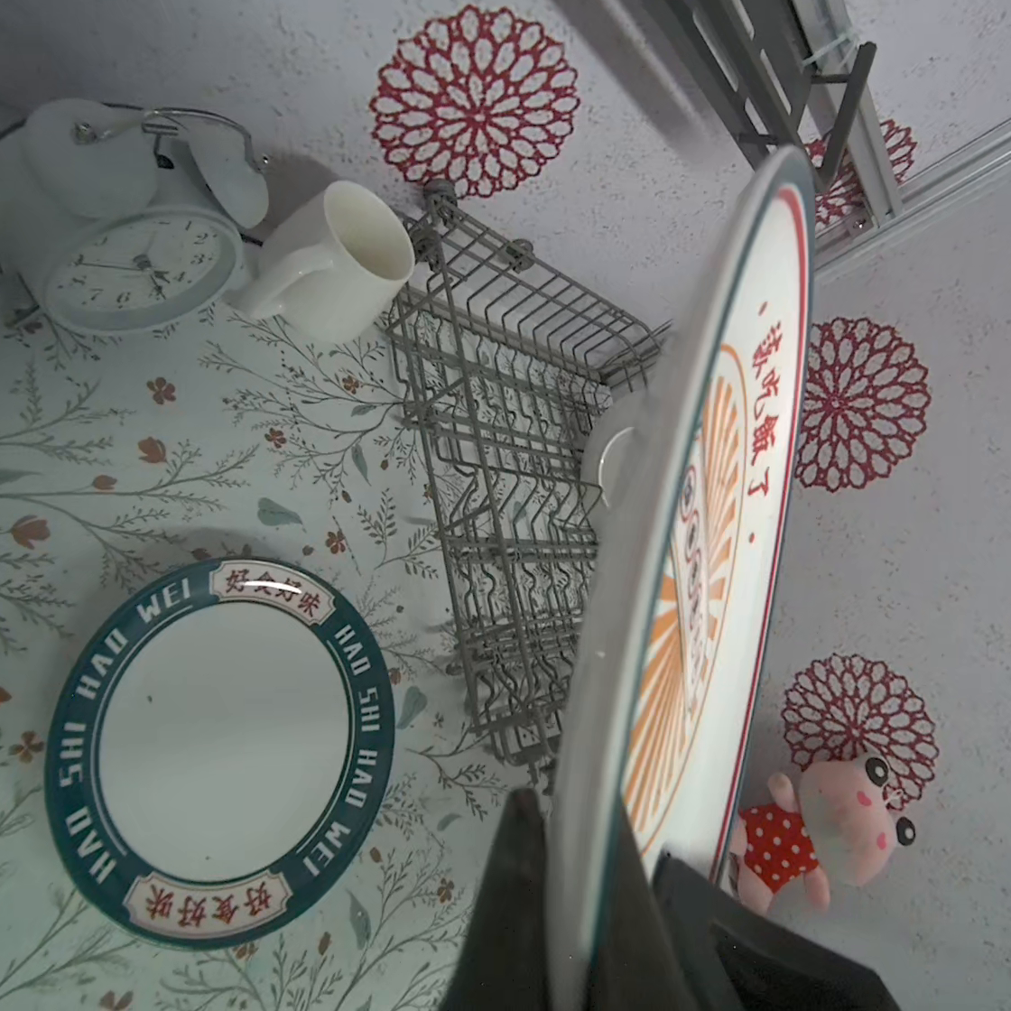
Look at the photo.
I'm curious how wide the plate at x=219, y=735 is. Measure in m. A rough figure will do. 0.17 meters, roughly.
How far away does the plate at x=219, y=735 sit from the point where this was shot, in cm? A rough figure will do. The depth is 32 centimeters.
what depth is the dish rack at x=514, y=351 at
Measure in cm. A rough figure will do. The depth is 68 centimeters.
